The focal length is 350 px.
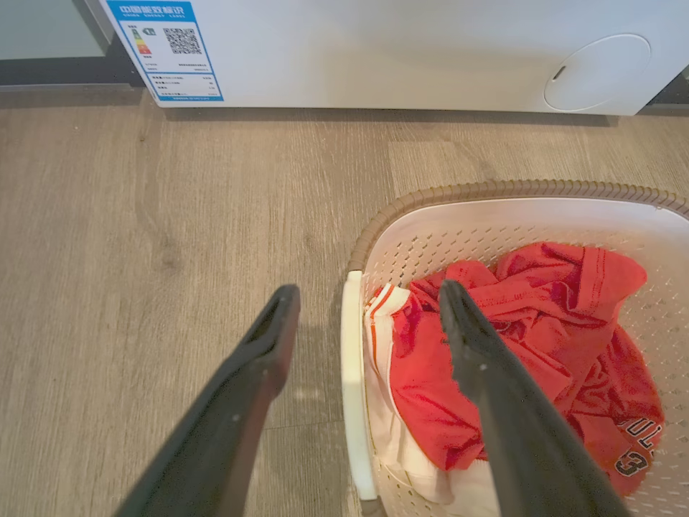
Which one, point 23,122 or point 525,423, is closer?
point 525,423

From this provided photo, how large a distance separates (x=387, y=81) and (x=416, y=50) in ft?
0.151

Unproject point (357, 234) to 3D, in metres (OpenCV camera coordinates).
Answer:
(0.014, -0.026, 0.384)

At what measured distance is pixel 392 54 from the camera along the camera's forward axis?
13.00 inches

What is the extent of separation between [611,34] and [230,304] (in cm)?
45.8

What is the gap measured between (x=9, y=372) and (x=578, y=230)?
50.8 centimetres

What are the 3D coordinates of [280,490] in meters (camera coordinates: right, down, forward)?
(-0.052, 0.193, 0.300)

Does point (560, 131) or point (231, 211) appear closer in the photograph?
point (231, 211)

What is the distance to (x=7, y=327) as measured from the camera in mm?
345

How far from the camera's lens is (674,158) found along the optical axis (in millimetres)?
445

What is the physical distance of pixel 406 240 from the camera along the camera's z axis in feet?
0.823

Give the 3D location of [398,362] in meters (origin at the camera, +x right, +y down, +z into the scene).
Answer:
(0.043, 0.081, 0.275)

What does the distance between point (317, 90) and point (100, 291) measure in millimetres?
296

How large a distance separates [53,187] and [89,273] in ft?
0.377

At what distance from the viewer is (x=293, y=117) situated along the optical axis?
1.416 feet

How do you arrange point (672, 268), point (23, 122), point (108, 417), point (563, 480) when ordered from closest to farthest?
point (563, 480)
point (672, 268)
point (108, 417)
point (23, 122)

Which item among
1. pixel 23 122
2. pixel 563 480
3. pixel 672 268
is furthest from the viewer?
pixel 23 122

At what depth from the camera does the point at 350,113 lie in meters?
0.437

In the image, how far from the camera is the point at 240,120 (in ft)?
1.403

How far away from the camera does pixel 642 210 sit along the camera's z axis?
0.235m

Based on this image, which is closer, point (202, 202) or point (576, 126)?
point (202, 202)

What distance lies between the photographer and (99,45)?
329 millimetres

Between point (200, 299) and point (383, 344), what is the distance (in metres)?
0.187
